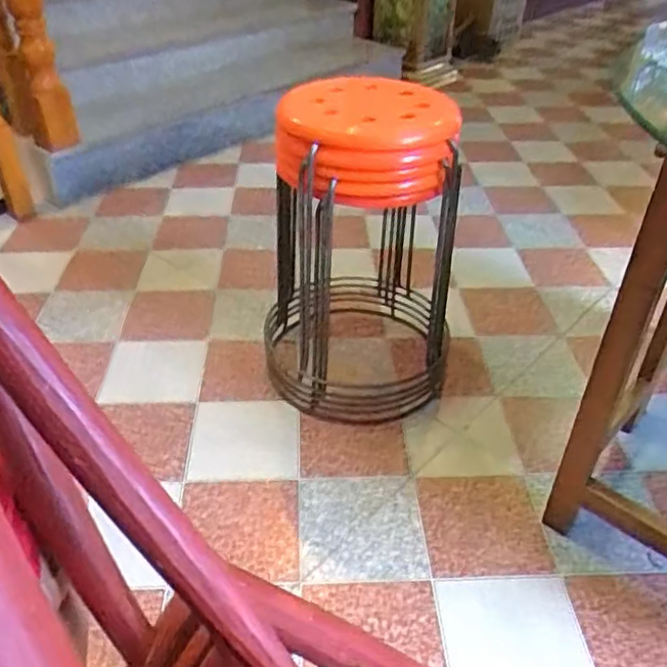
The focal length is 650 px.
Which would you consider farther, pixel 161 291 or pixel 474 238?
pixel 474 238

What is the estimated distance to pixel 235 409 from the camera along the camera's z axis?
122.3 centimetres

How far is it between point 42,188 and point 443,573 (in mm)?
1390

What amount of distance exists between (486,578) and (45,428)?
0.804 metres

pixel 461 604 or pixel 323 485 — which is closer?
pixel 461 604

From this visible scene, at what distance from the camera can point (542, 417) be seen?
3.959 feet

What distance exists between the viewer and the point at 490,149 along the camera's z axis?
2.315 m

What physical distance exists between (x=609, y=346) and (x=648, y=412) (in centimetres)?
48.7

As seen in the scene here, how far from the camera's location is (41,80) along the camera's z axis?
1564 millimetres

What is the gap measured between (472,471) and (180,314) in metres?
0.702

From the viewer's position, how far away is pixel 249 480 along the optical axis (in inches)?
43.19

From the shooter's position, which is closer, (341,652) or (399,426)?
(341,652)

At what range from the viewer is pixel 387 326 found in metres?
1.450

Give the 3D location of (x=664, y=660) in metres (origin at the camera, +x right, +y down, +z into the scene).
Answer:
(0.431, 0.426, 0.850)

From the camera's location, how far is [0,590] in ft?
0.564

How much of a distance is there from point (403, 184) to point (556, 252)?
92.8 cm

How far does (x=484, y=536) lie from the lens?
0.999 metres

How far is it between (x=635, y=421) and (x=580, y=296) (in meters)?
0.421

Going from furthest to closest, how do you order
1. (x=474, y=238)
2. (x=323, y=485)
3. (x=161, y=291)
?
1. (x=474, y=238)
2. (x=161, y=291)
3. (x=323, y=485)

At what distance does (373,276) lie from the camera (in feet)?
4.640

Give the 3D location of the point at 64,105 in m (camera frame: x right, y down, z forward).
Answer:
(-0.666, -0.564, 1.616)

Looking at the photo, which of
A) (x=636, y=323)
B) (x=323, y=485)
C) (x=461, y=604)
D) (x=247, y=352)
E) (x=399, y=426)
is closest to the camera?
(x=636, y=323)

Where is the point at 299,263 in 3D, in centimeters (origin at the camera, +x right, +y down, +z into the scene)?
(-6.6, -13.4, 124.7)
